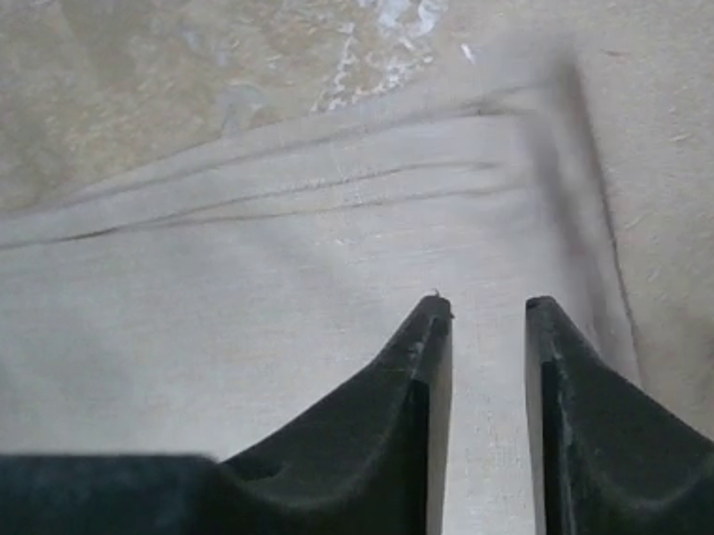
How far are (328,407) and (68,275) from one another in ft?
0.615

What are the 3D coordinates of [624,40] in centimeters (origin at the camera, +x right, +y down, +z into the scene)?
(6.2, -5.3, 18.2)

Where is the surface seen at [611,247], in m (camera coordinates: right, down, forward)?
(0.059, -0.005, 0.185)

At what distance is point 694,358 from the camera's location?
0.176m

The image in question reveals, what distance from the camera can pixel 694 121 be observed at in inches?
6.89

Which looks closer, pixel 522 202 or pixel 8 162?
pixel 522 202

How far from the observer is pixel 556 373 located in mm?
104

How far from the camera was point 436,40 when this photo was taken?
0.206 metres

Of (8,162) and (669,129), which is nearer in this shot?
(669,129)

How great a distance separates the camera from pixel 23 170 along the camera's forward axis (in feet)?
0.897

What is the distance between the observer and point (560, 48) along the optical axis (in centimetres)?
19.0

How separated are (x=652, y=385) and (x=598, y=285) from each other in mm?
26

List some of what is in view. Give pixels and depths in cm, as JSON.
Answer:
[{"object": "napkin", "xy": [247, 309], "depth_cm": 23.4}]

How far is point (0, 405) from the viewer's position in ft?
0.911

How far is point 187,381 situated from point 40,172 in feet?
0.273

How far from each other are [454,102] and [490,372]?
0.068 meters

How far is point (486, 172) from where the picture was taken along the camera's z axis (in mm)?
199

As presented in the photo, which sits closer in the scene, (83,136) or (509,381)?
(509,381)
